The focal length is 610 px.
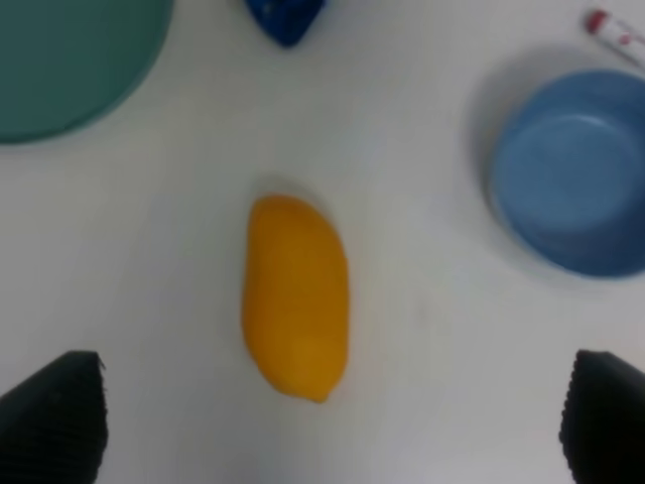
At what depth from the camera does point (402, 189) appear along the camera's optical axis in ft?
1.324

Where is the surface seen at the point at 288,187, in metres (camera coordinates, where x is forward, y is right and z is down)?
(0.409, -0.024, -0.037)

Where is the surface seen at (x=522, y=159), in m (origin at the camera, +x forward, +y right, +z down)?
(0.393, 0.126, -0.053)

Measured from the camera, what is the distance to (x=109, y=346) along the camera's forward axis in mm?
406

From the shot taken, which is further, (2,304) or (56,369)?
(2,304)

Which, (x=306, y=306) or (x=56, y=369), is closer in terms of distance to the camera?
(x=56, y=369)

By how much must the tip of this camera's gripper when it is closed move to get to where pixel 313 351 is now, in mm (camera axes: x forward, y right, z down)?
(228, -9, 32)

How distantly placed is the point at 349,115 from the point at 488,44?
0.102m

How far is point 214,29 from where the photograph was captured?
42.1 centimetres

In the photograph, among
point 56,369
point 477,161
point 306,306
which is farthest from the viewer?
point 477,161

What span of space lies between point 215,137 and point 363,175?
0.103m

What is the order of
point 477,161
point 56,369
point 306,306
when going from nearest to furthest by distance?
point 56,369, point 306,306, point 477,161

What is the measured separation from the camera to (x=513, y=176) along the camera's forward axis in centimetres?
39.2

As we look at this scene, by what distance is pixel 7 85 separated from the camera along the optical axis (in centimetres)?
42.0

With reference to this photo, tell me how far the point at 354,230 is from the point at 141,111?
6.51 inches

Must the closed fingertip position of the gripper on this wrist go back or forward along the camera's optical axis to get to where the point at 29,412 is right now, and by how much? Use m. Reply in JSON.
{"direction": "back", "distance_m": 0.029}

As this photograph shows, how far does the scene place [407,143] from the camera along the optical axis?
15.98 inches

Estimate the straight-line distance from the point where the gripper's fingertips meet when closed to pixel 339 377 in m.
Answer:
0.251

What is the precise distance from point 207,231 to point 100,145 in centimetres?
9.4

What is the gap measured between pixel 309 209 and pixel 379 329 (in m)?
0.090

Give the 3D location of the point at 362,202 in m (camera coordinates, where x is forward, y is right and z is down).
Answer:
(0.405, 0.025, -0.027)

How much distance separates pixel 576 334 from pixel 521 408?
0.058 m

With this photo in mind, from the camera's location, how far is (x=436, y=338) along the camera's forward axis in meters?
0.393

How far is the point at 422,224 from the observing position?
401mm

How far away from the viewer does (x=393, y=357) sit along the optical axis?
39.4 centimetres

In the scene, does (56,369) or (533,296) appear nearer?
(56,369)

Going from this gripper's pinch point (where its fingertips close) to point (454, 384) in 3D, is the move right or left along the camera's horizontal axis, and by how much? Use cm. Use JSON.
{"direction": "right", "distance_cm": 7.9}
